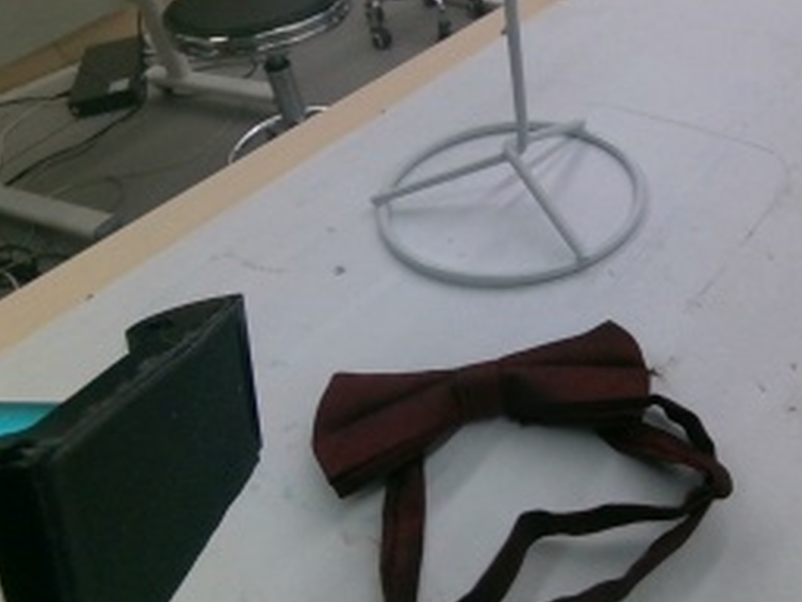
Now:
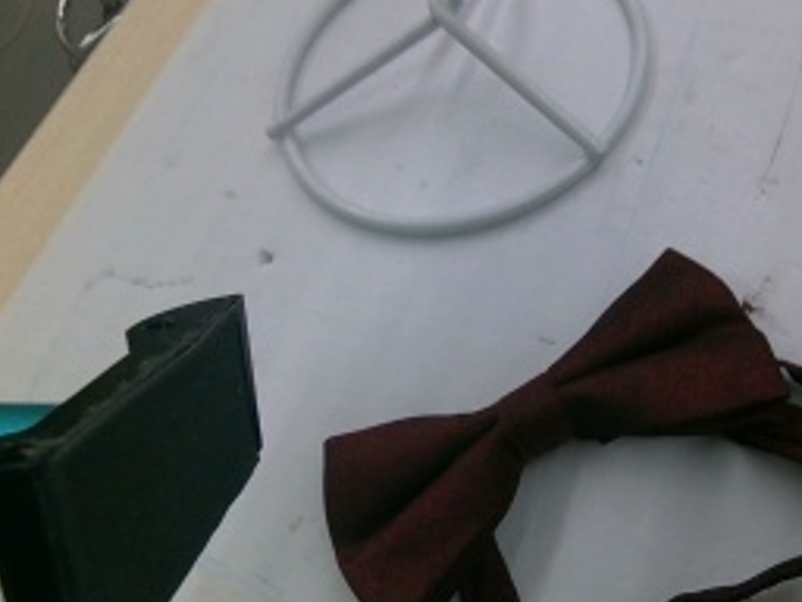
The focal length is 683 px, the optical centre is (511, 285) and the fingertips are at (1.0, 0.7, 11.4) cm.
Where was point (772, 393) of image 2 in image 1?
[640, 395]
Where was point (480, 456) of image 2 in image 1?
[435, 392]
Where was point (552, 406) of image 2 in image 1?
[493, 376]
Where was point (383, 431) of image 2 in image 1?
[376, 375]
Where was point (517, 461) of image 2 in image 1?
[459, 412]
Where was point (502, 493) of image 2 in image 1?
[442, 426]
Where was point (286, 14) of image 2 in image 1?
[412, 140]
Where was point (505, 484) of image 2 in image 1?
[446, 424]
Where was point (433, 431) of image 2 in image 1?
[409, 376]
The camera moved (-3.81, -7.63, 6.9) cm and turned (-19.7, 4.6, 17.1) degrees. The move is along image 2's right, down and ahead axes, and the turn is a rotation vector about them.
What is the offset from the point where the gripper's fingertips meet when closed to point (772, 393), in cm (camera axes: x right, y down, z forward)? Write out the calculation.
Same point in image 1: (640, 395)
Lens distortion: small
With the camera's turn undone = (640, 395) rotated by (19.7, -4.6, -17.1) degrees = (577, 126)
Parallax in y = 126 - 393 = -267 px
Pixels from centre = 126 - 285 = -159 px
Depth = (focal length · move down - pixels from centre · move ahead) / parallax = (683 · (-7.63) - (-159) · 6.9) / (-267) = (-5211.29 - (-1097.1)) / (-267) = -4114.19 / (-267) = 15.4 cm
Right of the camera = (x - centre x) · depth / focal length = (772 - 511) · 15.4 / 683 = 5.9 cm
Down from the camera = (y - centre y) · depth / focal length = (393 - 285) · 15.4 / 683 = 2.4 cm
Offset = (right, down, depth) - fingertips = (5.9, 2.4, 15.4) - (1.0, 0.7, 11.4) = (4.9, 1.7, 4.0) cm
Between the fingers? no
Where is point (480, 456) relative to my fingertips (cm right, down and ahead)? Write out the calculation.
Same point in image 1: (435, 392)
Lens distortion: small
With the camera's turn undone = (435, 392) rotated by (19.7, -4.6, -17.1) degrees = (379, 184)
Parallax in y = 184 - 456 = -272 px
Pixels from centre = 184 - 285 = -101 px
Depth = (focal length · move down - pixels from centre · move ahead) / parallax = (683 · (-7.63) - (-101) · 6.9) / (-272) = (-5211.29 - (-696.9)) / (-272) = -4514.39 / (-272) = 16.6 cm
Right of the camera = (x - centre x) · depth / focal length = (480 - 511) · 16.6 / 683 = -0.8 cm
Down from the camera = (y - centre y) · depth / focal length = (456 - 285) · 16.6 / 683 = 4.2 cm
Offset = (right, down, depth) - fingertips = (-0.8, 4.2, 16.6) - (1.0, 0.7, 11.4) = (-1.8, 3.5, 5.2) cm
Between the fingers? no
